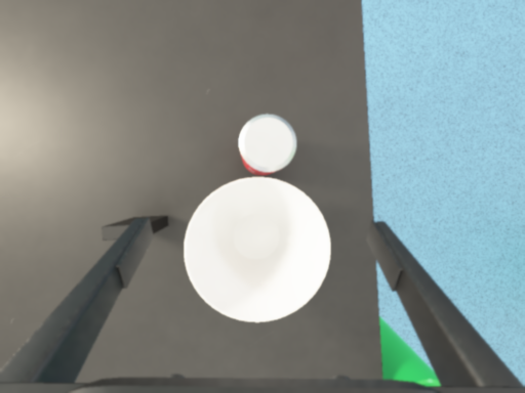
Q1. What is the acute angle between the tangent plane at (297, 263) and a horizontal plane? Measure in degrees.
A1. 58

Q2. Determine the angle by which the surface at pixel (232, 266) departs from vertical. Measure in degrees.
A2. 34

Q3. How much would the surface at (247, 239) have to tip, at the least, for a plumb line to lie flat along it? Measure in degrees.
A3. 90

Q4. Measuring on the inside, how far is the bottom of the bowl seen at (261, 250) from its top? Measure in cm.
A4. 8

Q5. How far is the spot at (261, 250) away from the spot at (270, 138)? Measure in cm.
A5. 19

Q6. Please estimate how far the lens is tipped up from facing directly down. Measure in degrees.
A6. 4

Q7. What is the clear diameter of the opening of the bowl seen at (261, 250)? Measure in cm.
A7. 16

